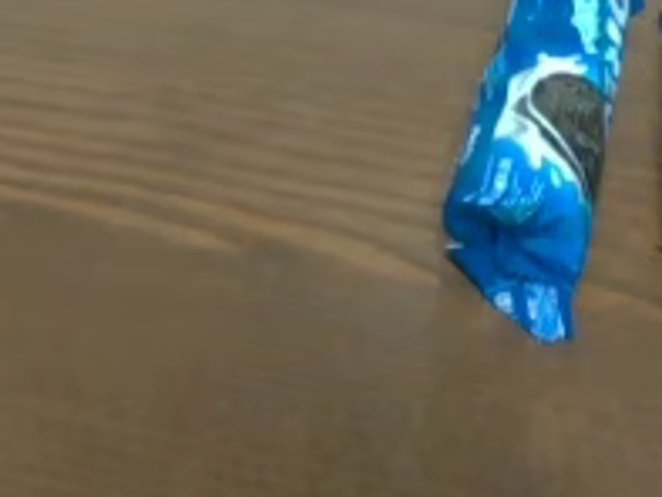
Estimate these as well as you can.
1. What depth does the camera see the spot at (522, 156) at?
About 303 millimetres
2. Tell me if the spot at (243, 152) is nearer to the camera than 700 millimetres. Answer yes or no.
Yes
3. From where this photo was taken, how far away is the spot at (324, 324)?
About 319 millimetres
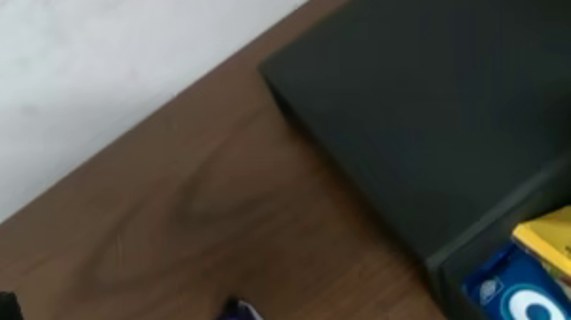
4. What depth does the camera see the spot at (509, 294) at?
About 330 millimetres
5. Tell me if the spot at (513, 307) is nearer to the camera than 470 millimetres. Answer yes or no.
Yes
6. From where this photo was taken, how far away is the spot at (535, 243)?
About 331 millimetres
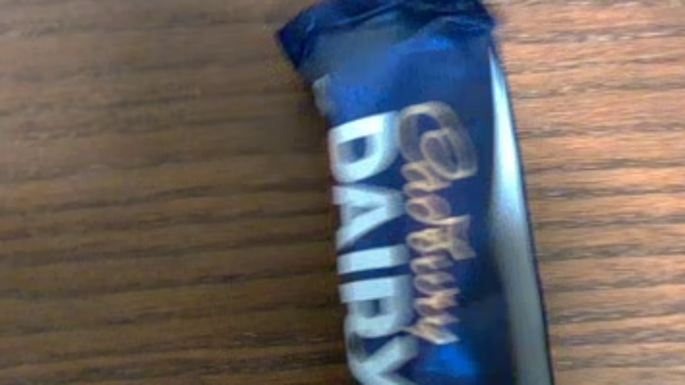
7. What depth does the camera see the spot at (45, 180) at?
About 110 millimetres
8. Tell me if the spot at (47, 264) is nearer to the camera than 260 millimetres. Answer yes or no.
Yes
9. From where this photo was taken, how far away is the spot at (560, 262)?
About 115 millimetres
